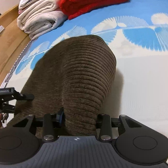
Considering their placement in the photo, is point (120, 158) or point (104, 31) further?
point (104, 31)

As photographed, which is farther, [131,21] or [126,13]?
[126,13]

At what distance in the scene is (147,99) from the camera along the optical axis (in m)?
0.174

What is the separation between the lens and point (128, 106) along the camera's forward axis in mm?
190

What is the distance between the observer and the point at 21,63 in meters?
0.751

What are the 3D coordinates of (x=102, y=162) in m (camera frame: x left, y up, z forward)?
(-0.010, -0.039, 0.036)

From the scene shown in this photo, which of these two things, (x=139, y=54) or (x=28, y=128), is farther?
(x=139, y=54)

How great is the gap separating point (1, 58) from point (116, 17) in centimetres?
113.7

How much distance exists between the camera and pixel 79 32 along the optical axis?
488 millimetres

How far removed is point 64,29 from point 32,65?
357mm

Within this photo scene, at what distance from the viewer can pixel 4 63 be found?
79.1cm

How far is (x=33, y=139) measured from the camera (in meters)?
0.049

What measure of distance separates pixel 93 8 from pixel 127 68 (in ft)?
2.240

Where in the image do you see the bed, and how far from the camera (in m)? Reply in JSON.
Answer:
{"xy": [142, 84], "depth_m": 0.199}

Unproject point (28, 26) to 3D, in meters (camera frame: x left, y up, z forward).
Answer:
(0.591, 0.640, 0.807)

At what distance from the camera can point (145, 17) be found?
314 mm

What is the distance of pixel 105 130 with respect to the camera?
6.7 cm

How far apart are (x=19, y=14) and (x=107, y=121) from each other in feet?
4.506
